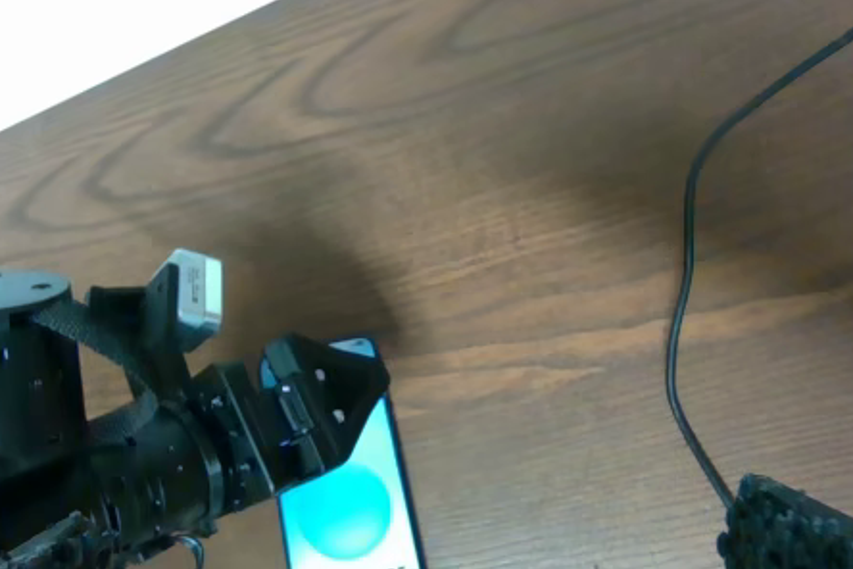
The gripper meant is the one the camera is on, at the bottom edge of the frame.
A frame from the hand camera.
* **fingertip approach offset of the phone (cm):** 22
* **the phone sideways distance from gripper (cm):** left by 3
